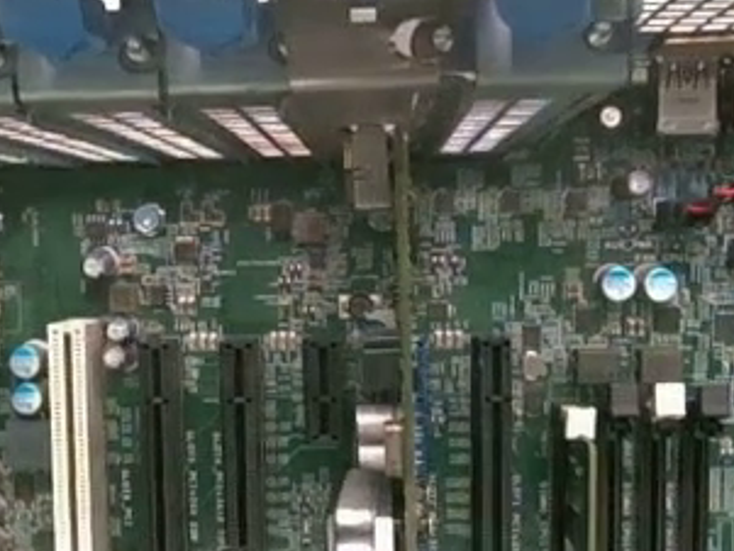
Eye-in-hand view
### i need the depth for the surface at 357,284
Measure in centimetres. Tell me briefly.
In this image, the depth of the surface at 357,284 is roughly 23.9 cm.

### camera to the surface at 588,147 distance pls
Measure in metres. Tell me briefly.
The camera sees the surface at 588,147 at a depth of 0.236 m.

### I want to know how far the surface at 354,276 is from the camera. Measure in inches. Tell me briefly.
The range from the camera to the surface at 354,276 is 9.4 in.

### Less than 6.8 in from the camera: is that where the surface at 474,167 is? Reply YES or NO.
NO.

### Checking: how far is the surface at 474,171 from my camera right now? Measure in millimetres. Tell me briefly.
The surface at 474,171 appears at a camera distance of 237 mm.

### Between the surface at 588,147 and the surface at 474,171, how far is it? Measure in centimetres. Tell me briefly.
The surface at 588,147 lies at a distance from the surface at 474,171 of about 2.8 cm.

